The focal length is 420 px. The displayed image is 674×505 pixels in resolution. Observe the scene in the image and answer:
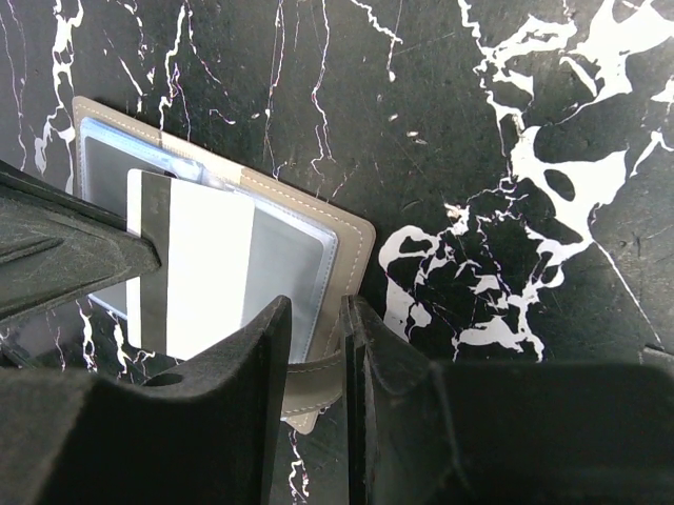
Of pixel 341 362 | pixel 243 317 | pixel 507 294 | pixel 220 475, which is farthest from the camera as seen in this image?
pixel 243 317

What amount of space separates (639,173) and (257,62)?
0.391 feet

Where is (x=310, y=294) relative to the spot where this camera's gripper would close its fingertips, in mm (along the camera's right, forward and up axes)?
(-2, 6, 3)

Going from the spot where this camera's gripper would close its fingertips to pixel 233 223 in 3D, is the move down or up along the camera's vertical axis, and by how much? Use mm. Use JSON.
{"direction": "up", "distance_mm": 30}

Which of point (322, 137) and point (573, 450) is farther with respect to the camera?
point (322, 137)

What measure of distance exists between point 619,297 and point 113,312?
24.2 centimetres

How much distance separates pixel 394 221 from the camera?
0.443 ft

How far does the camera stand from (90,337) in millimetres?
265

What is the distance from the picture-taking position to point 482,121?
11.3 cm

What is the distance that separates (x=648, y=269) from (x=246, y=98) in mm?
135

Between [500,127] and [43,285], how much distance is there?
0.169m

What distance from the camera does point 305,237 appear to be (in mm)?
151

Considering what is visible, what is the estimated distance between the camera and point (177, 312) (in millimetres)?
187

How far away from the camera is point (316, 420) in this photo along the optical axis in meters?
0.182

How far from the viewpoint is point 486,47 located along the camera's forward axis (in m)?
0.107

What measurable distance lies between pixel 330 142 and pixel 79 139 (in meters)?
0.140

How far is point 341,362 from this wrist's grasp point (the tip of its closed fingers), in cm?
2.3

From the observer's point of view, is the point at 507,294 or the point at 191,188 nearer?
the point at 507,294

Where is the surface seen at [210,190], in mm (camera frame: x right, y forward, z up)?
(-51, 165, 26)

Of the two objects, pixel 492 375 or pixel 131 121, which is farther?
pixel 131 121

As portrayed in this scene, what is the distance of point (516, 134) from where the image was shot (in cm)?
11.0

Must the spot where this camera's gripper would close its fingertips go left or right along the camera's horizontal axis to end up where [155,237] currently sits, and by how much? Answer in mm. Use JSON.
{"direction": "left", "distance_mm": 70}

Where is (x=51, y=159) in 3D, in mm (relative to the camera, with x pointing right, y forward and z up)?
(-157, 224, 53)

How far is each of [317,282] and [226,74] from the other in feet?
0.272

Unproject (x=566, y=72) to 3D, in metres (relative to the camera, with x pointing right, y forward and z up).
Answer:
(0.056, 0.100, 0.045)

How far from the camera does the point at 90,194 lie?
0.204m

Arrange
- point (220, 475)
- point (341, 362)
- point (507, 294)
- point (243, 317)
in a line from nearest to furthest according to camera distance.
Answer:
1. point (220, 475)
2. point (507, 294)
3. point (341, 362)
4. point (243, 317)
